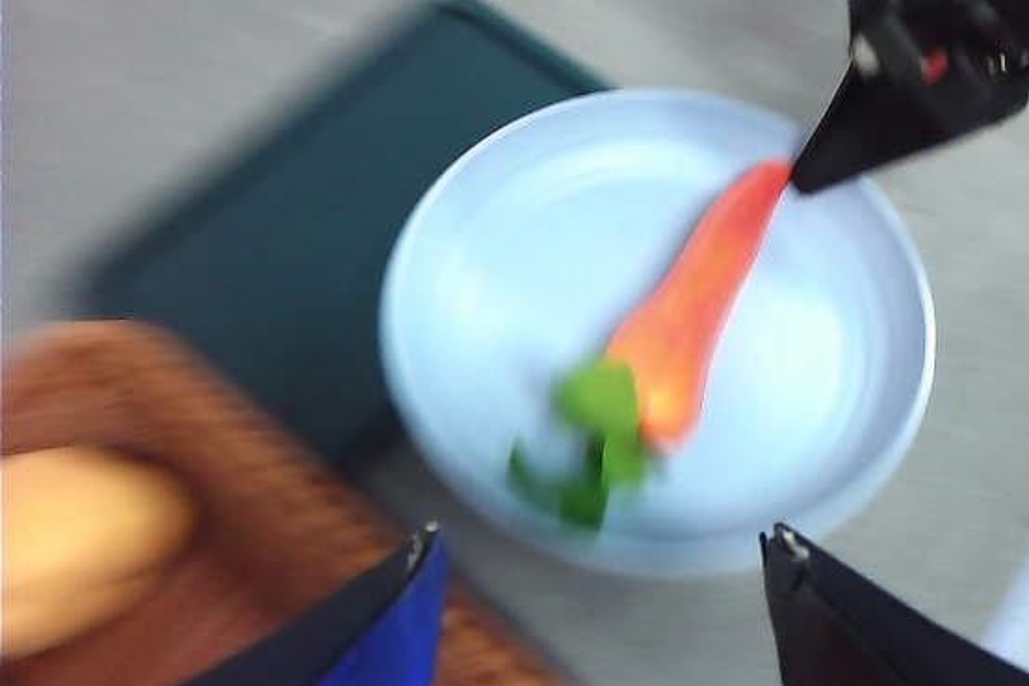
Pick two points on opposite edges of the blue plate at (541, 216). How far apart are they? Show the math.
Physical size: about 21.4 cm
Edge pixels: (383, 293), (933, 372)
Apparent size = sqrt((933 - 383)^2 + (372 - 293)^2) = 556 px
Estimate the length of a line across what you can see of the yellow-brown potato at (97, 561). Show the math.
Physical size: about 6.2 cm
Edge pixels: (97, 450), (97, 625)
Apparent size = 625 - 450 = 175 px
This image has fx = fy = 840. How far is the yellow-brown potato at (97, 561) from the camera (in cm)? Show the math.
Distance = focal length * physical size / apparent size = 840 * 6.2 / 175 = 29.8 cm
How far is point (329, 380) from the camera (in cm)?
36.9
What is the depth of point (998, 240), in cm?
41.2
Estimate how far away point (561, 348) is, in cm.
34.5
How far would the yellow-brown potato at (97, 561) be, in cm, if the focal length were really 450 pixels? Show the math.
Distance = focal length * physical size / apparent size = 450 * 6.2 / 175 = 15.9 cm
